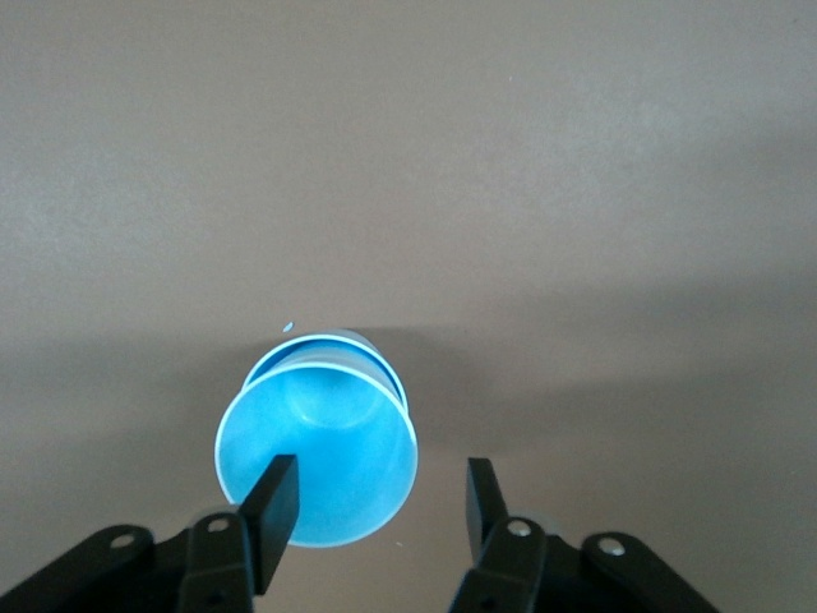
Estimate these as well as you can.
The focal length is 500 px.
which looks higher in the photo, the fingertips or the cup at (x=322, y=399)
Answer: The cup at (x=322, y=399).
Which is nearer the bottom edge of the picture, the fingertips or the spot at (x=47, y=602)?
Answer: The spot at (x=47, y=602).
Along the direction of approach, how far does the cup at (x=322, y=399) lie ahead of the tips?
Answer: Approximately 12.4cm.
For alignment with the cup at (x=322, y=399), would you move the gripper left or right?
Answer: left
